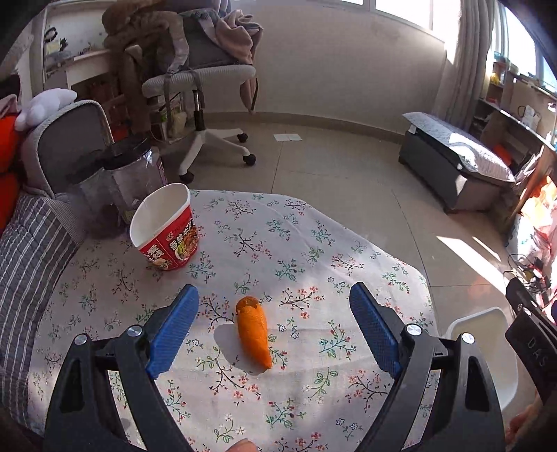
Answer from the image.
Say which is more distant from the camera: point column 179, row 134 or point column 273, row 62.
point column 179, row 134
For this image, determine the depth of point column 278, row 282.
287 millimetres
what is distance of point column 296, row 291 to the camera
279 millimetres
